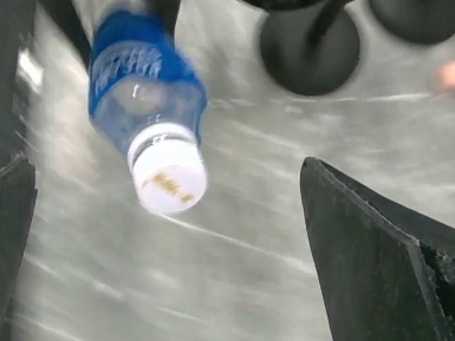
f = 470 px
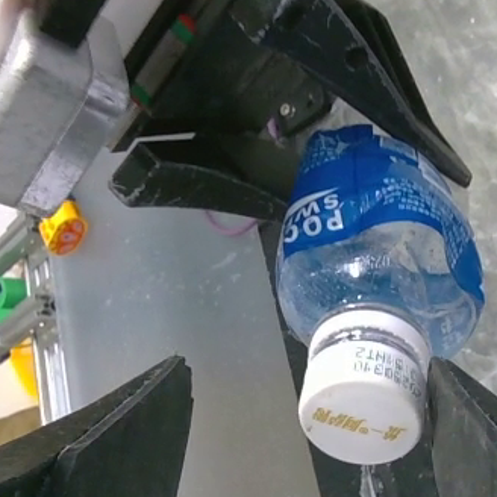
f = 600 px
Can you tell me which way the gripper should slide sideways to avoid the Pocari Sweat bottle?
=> left
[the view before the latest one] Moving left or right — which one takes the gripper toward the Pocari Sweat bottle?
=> left
